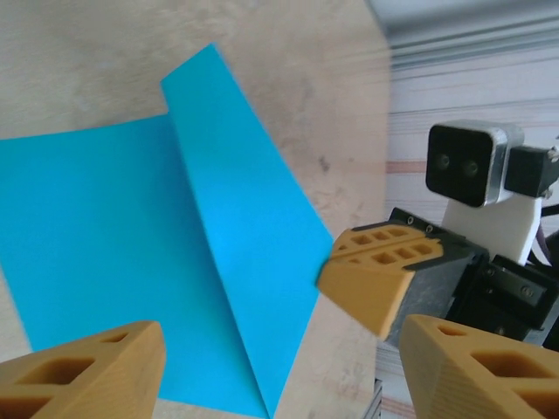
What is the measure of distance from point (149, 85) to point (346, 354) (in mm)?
487

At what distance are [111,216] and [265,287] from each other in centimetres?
8.0

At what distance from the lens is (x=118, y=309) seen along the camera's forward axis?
0.160 metres

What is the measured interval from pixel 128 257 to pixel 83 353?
0.307 ft

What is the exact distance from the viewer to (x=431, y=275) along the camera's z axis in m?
0.153

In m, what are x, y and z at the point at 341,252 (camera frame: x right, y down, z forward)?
(0.031, 0.022, 0.163)

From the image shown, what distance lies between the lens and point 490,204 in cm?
18.5

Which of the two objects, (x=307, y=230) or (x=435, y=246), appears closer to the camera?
(x=307, y=230)

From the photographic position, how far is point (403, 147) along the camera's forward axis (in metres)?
0.714

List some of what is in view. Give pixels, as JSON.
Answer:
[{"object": "paper plane", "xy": [175, 253]}]

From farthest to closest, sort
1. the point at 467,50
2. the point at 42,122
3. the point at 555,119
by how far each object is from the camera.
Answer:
the point at 467,50 > the point at 555,119 > the point at 42,122

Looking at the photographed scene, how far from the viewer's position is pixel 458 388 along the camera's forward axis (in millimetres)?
65

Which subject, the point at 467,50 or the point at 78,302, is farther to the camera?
the point at 467,50

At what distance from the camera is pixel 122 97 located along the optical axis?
178 mm

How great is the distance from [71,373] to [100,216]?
0.098 meters

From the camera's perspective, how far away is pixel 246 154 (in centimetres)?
12.7

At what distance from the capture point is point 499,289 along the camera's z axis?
0.171 metres

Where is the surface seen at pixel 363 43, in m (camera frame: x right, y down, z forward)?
(0.137, -0.257, 0.529)
